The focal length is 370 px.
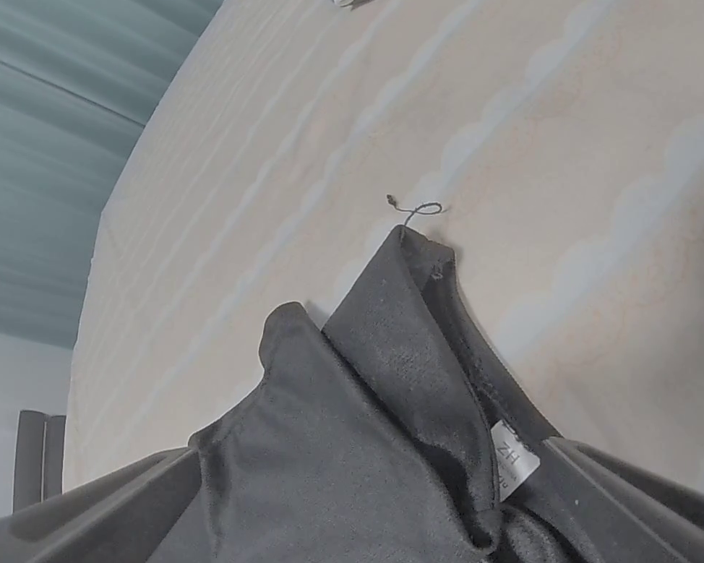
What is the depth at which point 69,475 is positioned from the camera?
0.67m

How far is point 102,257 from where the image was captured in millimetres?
920

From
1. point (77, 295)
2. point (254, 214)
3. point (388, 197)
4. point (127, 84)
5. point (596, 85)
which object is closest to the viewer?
point (596, 85)

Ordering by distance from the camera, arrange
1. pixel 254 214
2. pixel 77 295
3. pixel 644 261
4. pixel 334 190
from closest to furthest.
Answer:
pixel 644 261 → pixel 334 190 → pixel 254 214 → pixel 77 295

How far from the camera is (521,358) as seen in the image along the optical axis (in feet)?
0.40

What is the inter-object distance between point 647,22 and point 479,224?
0.12 m

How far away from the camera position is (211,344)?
287mm

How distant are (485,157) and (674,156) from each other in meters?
0.08

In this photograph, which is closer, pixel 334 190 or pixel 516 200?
pixel 516 200

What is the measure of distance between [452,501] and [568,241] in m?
0.10

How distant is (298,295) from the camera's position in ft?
0.72

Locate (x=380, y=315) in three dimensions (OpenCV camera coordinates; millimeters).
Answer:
(11, 13, 146)

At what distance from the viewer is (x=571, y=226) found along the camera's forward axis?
0.12 meters

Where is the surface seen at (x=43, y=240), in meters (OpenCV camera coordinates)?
(-1.502, -0.185, 1.507)

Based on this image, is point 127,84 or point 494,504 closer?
point 494,504

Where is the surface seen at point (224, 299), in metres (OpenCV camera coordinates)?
(-0.101, 0.015, 0.290)

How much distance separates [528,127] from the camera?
141 mm

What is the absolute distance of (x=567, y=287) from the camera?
0.12 m

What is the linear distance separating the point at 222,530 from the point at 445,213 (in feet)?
0.71

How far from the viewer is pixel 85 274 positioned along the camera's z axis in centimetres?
174.8

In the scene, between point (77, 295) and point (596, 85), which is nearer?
point (596, 85)

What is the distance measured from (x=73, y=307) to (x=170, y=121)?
5.622 ft

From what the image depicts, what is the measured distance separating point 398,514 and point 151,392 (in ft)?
1.12
